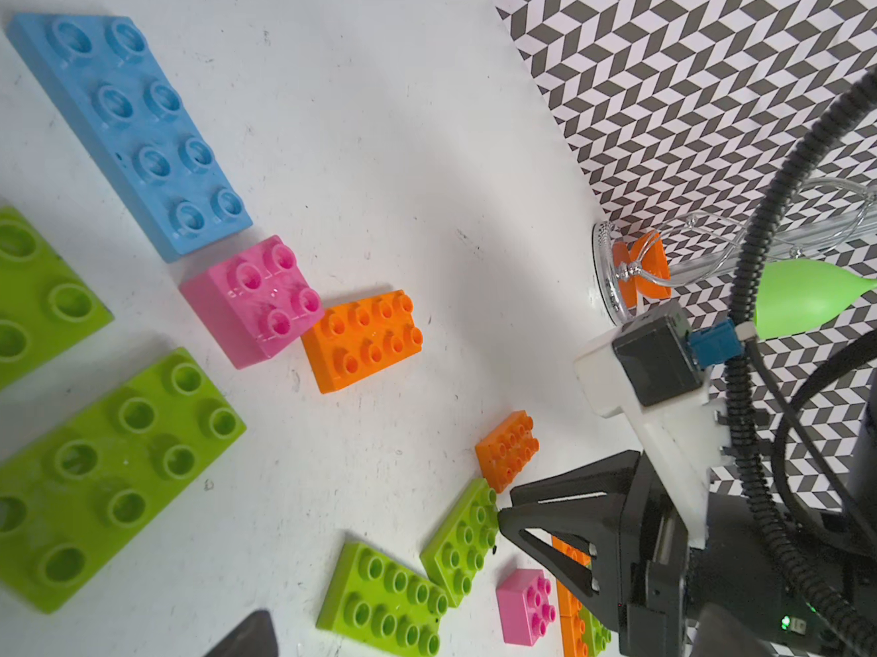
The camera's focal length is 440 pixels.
- the pink square near [251, 297] distance from viewpoint: 15 cm
- the lime green brick near [44, 521] distance from viewpoint: 11 cm
- the orange brick near [366, 333] distance from viewpoint: 21 cm
- width across the pink square near [251, 297]: 4 cm
- d(the orange brick near [366, 333], the lime green brick near [44, 521]): 13 cm
